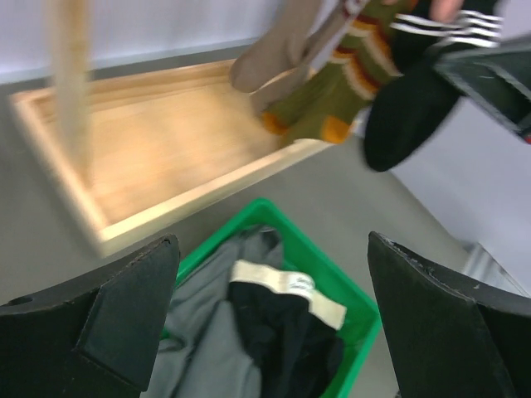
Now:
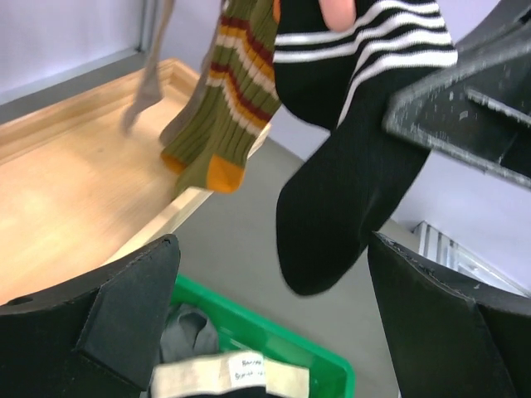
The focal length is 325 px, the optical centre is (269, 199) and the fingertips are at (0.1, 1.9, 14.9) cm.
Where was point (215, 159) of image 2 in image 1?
[328, 118]
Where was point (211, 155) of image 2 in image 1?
[324, 115]
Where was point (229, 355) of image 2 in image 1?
[289, 272]
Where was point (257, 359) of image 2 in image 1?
[311, 281]
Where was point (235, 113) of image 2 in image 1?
[354, 84]
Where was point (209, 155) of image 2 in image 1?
[323, 115]
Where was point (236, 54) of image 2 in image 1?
[363, 41]
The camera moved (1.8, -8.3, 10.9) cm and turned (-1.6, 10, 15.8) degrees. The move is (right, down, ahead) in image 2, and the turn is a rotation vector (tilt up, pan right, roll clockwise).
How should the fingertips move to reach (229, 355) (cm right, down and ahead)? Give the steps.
Same point in image 1: (289, 272)
Lens distortion: small
Corrected for the turn = (289, 272) rotated by (1.6, -10, -15.8) degrees = (251, 262)
Parallax in y = 262 - 355 = -93 px
Pixels from centre = 262 - 199 = 63 px
Depth = (focal length * move down - pixels from centre * move ahead) / parallax = (325 * (-8.3) - 63 * 10.9) / (-93) = (-2697.5 - 686.7) / (-93) = -3384.2 / (-93) = 36.4 cm
Right of the camera = (x - centre x) * depth / focal length = (229 - 269) * 36.4 / 325 = -4.5 cm
Down from the camera = (y - centre y) * depth / focal length = (355 - 199) * 36.4 / 325 = 17.5 cm
Offset = (right, down, depth) - fingertips = (-4.5, 17.5, 36.4) - (0.1, 1.9, 14.9) = (-4.6, 15.6, 21.5) cm
If I closed now, would that point be between the fingertips? no
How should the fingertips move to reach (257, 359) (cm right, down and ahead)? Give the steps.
Same point in image 1: (311, 281)
Lens distortion: small
Corrected for the turn = (311, 281) rotated by (1.6, -10, -15.8) degrees = (274, 264)
Parallax in y = 264 - 359 = -95 px
Pixels from centre = 264 - 199 = 65 px
Depth = (focal length * move down - pixels from centre * move ahead) / parallax = (325 * (-8.3) - 65 * 10.9) / (-95) = (-2697.5 - 708.5) / (-95) = -3406 / (-95) = 35.9 cm
Right of the camera = (x - centre x) * depth / focal length = (257 - 269) * 35.9 / 325 = -1.3 cm
Down from the camera = (y - centre y) * depth / focal length = (359 - 199) * 35.9 / 325 = 17.7 cm
Offset = (right, down, depth) - fingertips = (-1.3, 17.7, 35.9) - (0.1, 1.9, 14.9) = (-1.4, 15.8, 21.0) cm
If I closed now, would that point be between the fingertips? no
